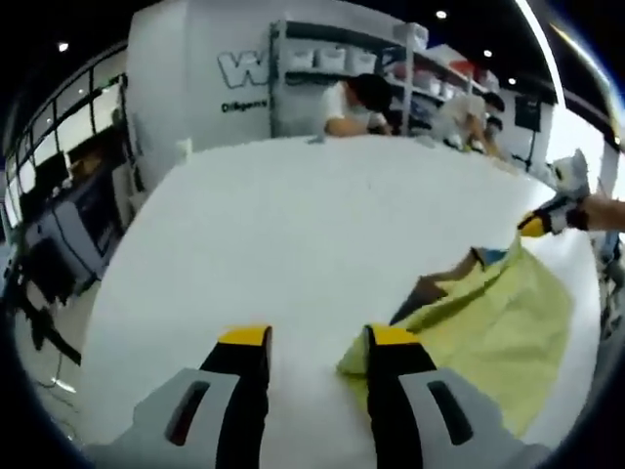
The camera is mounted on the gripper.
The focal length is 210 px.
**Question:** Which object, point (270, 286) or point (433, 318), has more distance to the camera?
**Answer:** point (270, 286)

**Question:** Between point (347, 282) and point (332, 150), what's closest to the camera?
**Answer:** point (347, 282)

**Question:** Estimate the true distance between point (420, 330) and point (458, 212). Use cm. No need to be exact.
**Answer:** 29

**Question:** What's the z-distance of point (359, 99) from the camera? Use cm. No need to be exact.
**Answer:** 90

